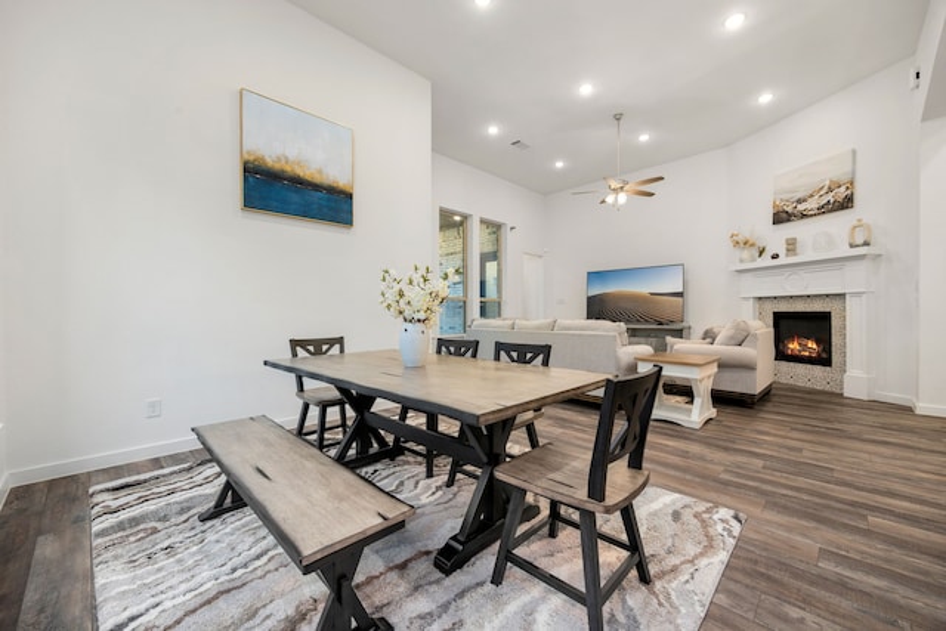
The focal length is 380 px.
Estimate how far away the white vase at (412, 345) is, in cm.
217.4
